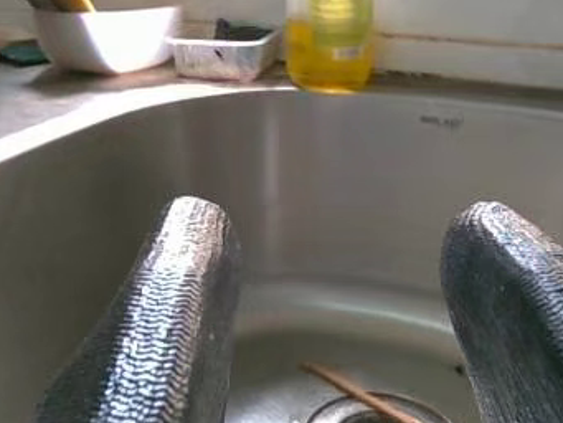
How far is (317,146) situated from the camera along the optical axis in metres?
0.532

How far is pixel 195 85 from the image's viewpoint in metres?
0.531

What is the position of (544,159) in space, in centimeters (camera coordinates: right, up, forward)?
(18.6, 3.7, 47.1)

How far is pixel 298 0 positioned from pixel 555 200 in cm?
24.1

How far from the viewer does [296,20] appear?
51.3cm

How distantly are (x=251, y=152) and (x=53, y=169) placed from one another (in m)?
0.168

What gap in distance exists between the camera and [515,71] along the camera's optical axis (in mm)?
518

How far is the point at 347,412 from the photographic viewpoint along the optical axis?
0.491 meters

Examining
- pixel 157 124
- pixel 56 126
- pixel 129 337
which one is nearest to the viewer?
pixel 129 337

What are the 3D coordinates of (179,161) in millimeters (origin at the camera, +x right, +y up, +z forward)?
(-77, 38, 502)

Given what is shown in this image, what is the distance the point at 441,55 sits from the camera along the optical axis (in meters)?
0.537

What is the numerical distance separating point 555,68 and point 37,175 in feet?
1.255

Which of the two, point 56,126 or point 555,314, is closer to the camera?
point 555,314

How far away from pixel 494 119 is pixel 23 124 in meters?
0.327

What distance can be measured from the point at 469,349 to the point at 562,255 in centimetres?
2.3

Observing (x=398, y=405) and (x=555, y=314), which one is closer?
(x=555, y=314)

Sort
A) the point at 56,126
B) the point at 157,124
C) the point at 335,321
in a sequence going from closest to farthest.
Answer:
1. the point at 56,126
2. the point at 157,124
3. the point at 335,321

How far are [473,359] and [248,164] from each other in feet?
1.455

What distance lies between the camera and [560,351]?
67 millimetres

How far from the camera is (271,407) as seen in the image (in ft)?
1.623

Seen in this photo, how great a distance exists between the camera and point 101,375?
0.202 ft

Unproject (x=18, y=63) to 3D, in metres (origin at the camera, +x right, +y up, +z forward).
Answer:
(-0.243, 0.137, 0.611)
